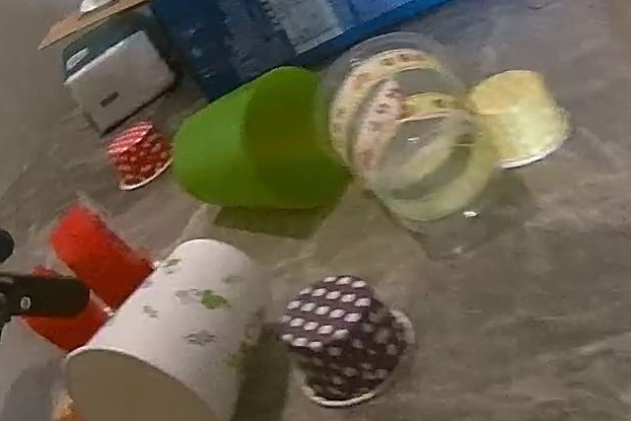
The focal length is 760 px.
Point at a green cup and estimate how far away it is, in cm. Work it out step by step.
Location: (256, 151)
Endpoints: (234, 90), (272, 207)
Size in pixels = √((272 - 234)² + (207 - 90)²) = 123 px
True size ≈ 6.2 cm
Depth = focal length × true size / size in pixels = 760 × 6.2 / 123 = 38.3 cm
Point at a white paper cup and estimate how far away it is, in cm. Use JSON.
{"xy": [160, 375], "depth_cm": 25.5}
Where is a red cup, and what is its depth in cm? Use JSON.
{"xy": [103, 261], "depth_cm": 34.4}
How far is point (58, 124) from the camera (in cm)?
73.0
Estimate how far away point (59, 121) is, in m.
0.737
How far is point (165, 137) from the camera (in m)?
0.563
